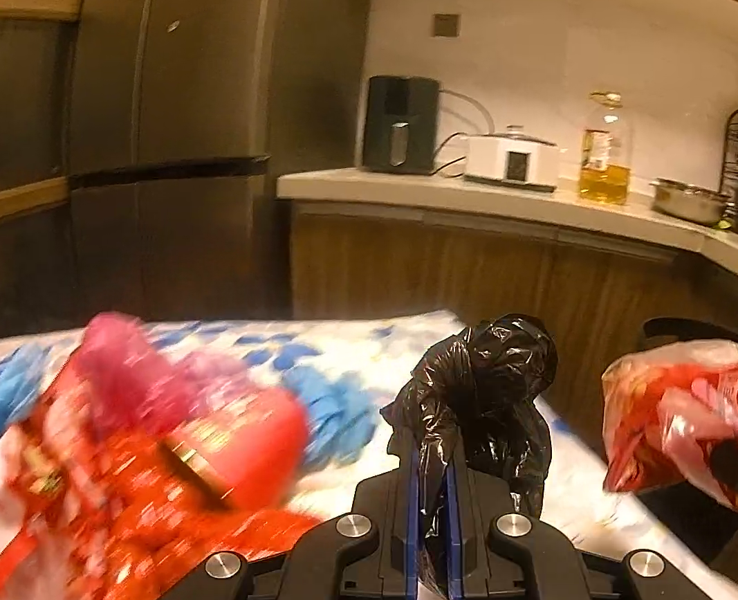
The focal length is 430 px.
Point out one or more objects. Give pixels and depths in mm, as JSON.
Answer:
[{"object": "pink bag", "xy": [124, 365], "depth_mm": 238}, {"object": "crumpled black plastic bag", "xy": [484, 392], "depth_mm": 126}]

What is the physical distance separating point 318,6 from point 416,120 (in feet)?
1.485

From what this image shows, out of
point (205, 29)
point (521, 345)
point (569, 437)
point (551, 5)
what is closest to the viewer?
point (521, 345)

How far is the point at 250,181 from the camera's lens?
0.882 m

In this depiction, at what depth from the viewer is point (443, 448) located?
10.9cm

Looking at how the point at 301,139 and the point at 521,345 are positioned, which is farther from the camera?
the point at 301,139

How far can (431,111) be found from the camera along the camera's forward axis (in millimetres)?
1203

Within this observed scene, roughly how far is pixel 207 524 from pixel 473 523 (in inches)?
6.55

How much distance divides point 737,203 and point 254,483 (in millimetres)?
1598

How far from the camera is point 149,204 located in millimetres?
967

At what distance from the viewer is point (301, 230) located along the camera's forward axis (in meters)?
1.028

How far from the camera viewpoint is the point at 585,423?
0.977 meters

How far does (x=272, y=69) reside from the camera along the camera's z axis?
33.22 inches

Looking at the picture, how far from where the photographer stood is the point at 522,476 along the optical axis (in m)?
0.116

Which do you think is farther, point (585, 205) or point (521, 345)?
point (585, 205)

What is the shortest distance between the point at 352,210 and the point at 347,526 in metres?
0.936

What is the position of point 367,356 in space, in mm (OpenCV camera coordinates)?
(-2, 63, 484)

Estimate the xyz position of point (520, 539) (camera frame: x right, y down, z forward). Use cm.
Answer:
(2.7, 4.4, 6.7)
